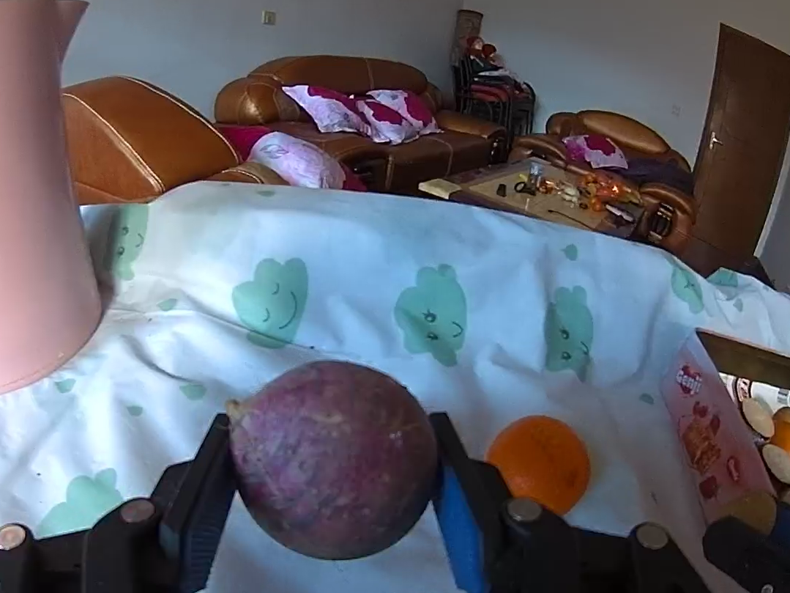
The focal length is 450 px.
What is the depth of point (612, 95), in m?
3.179
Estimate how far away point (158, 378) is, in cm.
21.4
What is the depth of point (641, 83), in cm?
295.0
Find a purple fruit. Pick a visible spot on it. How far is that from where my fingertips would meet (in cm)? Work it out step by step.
Where the fingertips would meet: at (329, 427), depth ≈ 13.1 cm
Purple fruit: at (333, 449), depth ≈ 8.4 cm
Forward = object depth - fingertip depth = 8.4 - 13.1 = -4.7 cm
Right of the fingertips ≈ 0.1 cm
Down from the fingertips ≈ -0.8 cm
Straight-line distance = sqrt(forward^2 + right^2 + down^2) = sqrt((-4.7)^2 + 0.1^2 + (-0.8)^2) = 4.8 cm
